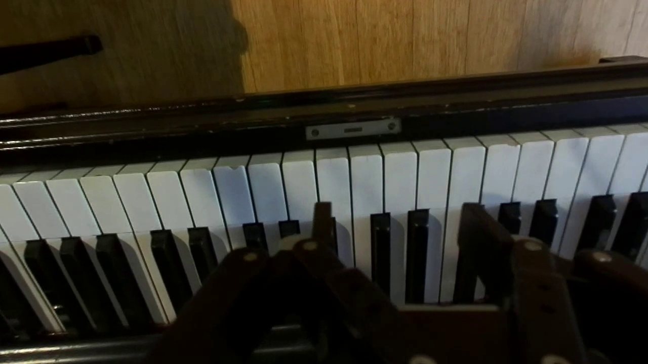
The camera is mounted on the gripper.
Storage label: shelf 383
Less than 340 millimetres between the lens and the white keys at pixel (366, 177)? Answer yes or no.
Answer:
yes
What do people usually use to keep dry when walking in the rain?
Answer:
An umbrella or raincoat
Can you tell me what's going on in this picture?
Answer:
A dark robotic gripper is positioned over the black and white keys of a piano-style keyboard, with a wooden floor beyond it.
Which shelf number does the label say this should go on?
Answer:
Shelf 383
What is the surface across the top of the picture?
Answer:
A wooden floor
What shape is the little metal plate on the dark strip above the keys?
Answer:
It is a long, thin rectangle.
